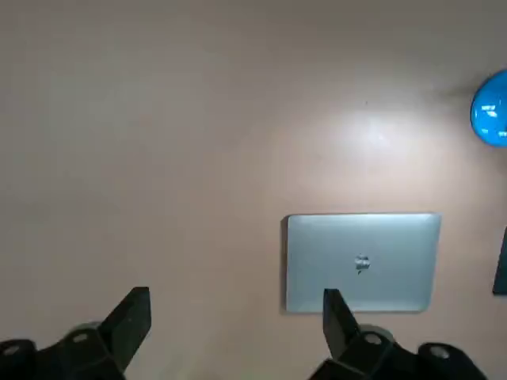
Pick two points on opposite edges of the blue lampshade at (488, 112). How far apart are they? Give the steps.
True size ≈ 11.5 cm
Edge pixels: (488, 79), (488, 143)
Size in pixels = 143 - 79 = 64 px
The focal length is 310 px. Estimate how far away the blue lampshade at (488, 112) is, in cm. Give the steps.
Depth = focal length × true size / size in pixels = 310 × 11.5 / 64 = 55.7 cm
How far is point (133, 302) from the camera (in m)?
0.123
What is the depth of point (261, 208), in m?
0.600
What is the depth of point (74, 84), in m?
0.548
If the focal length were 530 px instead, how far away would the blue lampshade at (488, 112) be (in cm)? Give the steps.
Depth = focal length × true size / size in pixels = 530 × 11.5 / 64 = 95.2 cm
